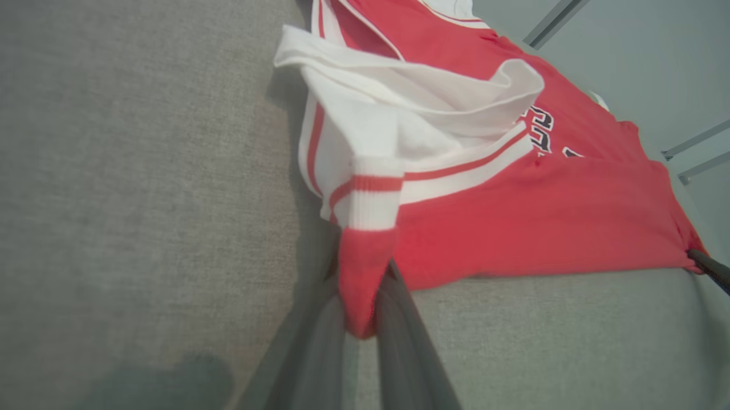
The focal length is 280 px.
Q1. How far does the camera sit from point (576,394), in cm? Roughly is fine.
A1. 15 cm.

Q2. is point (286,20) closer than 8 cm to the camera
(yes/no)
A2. No.

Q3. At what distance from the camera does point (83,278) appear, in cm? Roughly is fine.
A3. 8 cm.

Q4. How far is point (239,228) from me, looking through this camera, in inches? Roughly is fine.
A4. 4 in.

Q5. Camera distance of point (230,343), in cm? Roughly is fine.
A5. 9 cm.

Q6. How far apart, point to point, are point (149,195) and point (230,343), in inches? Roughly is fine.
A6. 2 in.

